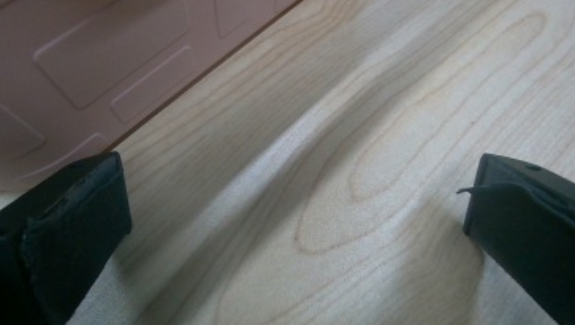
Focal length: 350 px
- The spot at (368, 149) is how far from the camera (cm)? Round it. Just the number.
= 11
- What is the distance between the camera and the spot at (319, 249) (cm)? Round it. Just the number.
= 9
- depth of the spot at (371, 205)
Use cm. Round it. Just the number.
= 10
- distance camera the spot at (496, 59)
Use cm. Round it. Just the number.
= 12
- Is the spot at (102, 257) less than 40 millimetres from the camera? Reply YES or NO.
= NO
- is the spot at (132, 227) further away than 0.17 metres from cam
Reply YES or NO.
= NO
